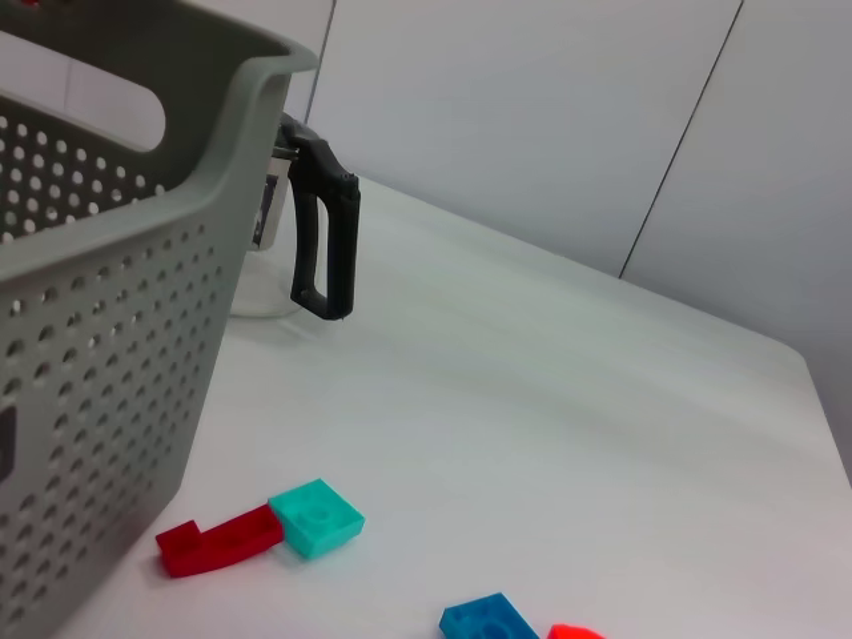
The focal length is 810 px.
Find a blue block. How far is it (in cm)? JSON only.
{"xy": [489, 618], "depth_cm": 33.3}
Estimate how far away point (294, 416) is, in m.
0.440
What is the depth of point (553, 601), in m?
0.371
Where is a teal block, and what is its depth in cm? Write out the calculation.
Pixel: (317, 519)
Edges: (302, 486), (333, 548)
Size in pixels = √((333 - 302)² + (548 - 486)²) = 69 px
True size ≈ 3.2 cm
Distance = focal length · true size / size in pixels = 810 · 3.2 / 69 = 37.6 cm
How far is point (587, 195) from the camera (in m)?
0.854
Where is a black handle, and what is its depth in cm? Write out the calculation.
Pixel: (317, 176)
Edges: (320, 138), (329, 318)
Size in pixels = √((329 - 320)² + (318 - 138)²) = 180 px
True size ≈ 10.9 cm
Distance = focal length · true size / size in pixels = 810 · 10.9 / 180 = 49.0 cm
